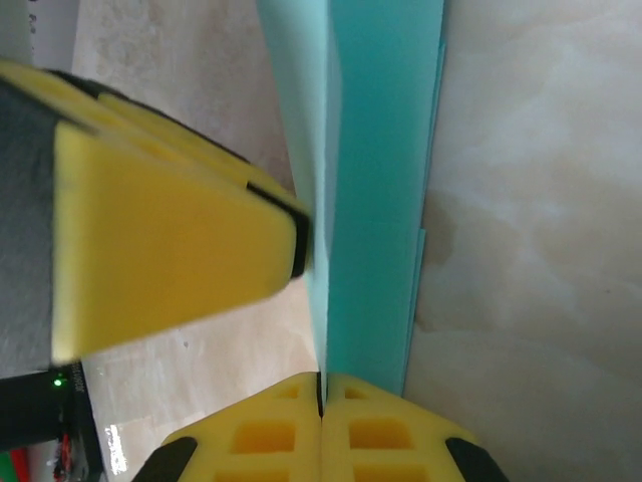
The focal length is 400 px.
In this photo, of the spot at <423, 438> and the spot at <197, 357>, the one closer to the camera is the spot at <423, 438>.
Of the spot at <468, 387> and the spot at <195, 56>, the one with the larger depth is the spot at <195, 56>.
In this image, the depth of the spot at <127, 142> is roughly six centimetres.
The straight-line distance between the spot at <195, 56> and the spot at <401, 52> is fourteen centimetres.
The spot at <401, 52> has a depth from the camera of nine centimetres.
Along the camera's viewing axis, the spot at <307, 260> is nine centimetres out.
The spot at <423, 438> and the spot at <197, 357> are fourteen centimetres apart.
